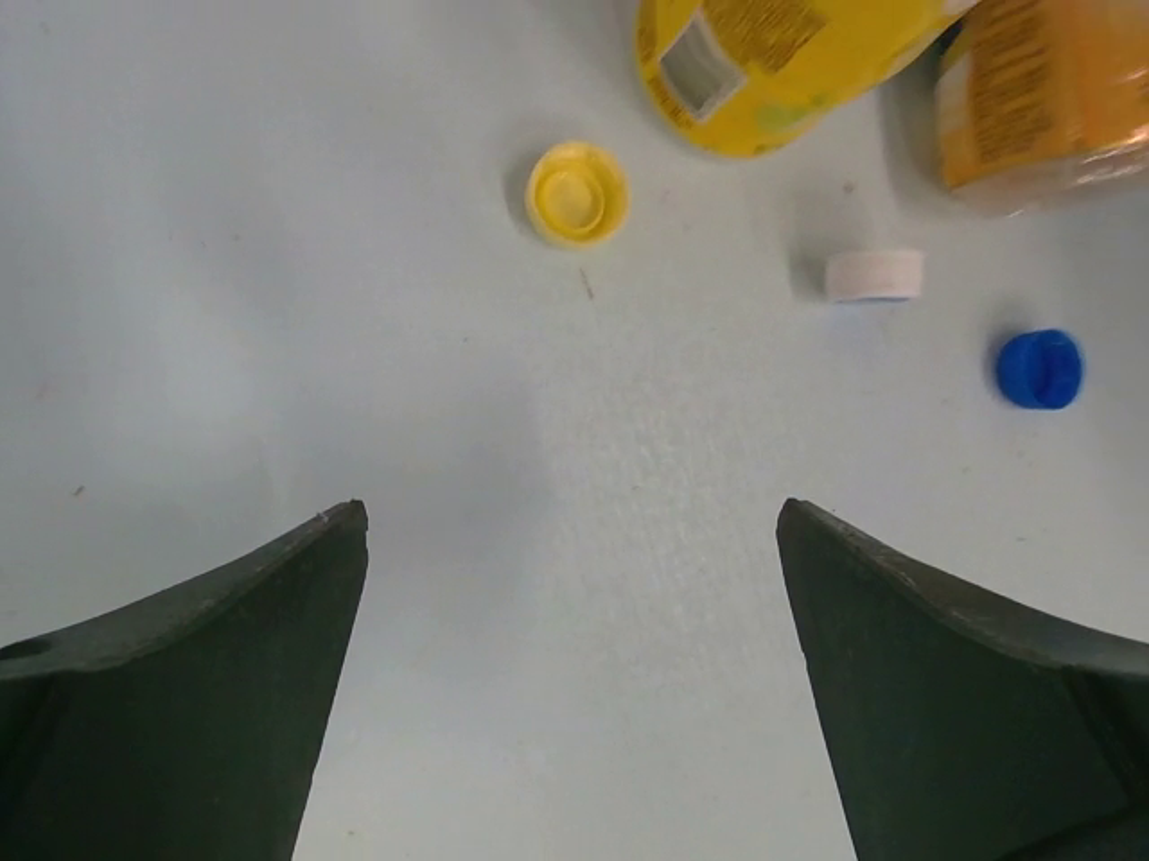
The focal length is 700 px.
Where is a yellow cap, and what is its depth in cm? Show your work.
Location: (577, 189)
Edge pixels: (530, 217), (621, 171)
Apparent size = sqrt((621 - 530)**2 + (217 - 171)**2) = 102 px
Actual size ~ 3.2 cm
Distance = focal length * actual size / apparent size = 700 * 3.2 / 102 = 22.0 cm
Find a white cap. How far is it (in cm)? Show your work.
Location: (859, 277)
Edge pixels: (826, 277), (921, 274)
Apparent size = sqrt((921 - 826)**2 + (277 - 274)**2) = 95 px
Actual size ~ 2.9 cm
Distance = focal length * actual size / apparent size = 700 * 2.9 / 95 = 21.4 cm
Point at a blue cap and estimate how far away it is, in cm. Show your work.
Location: (1038, 363)
Edge pixels: (997, 369), (1083, 369)
Apparent size = 1083 - 997 = 86 px
Actual size ~ 3.3 cm
Distance = focal length * actual size / apparent size = 700 * 3.3 / 86 = 26.9 cm
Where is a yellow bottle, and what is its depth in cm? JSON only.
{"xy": [744, 72], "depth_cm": 18.4}
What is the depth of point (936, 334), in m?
0.259
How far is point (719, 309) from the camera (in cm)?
23.3
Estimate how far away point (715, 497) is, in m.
0.234
